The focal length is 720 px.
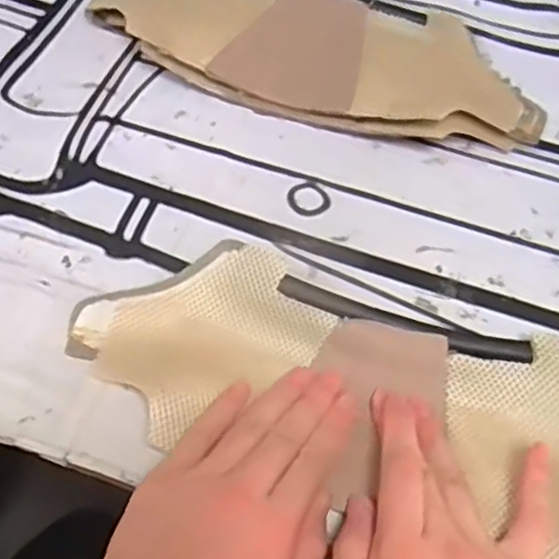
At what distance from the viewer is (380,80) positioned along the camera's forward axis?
1.732 ft

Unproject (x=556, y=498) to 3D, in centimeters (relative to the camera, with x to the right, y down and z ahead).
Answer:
(15.3, 12.1, 39.7)

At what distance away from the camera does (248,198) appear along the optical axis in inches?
19.91

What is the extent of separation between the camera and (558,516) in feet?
1.287

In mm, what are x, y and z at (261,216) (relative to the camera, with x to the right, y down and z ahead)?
(-13, -45, 500)

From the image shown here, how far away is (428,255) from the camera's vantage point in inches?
19.08

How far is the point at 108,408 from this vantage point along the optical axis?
42.0cm

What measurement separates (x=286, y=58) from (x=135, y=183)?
15.0 cm

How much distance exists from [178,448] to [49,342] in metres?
0.114

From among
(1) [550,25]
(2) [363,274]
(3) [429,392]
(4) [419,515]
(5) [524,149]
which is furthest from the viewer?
(1) [550,25]

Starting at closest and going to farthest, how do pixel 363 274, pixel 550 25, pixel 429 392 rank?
pixel 429 392 → pixel 363 274 → pixel 550 25

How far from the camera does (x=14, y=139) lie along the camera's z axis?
52.3 cm

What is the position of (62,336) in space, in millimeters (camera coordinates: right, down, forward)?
(-133, 35, 442)

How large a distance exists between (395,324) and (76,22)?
37.0 centimetres

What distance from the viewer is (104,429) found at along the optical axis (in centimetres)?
41.5

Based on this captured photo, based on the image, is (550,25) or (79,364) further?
(550,25)

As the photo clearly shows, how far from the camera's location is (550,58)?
579mm

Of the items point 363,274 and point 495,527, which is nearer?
point 495,527

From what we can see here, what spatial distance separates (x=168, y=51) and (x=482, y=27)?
26.4 cm

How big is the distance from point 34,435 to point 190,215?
0.174 meters

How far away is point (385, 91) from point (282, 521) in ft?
1.031

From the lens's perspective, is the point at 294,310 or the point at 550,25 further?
the point at 550,25

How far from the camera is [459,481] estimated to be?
1.266ft
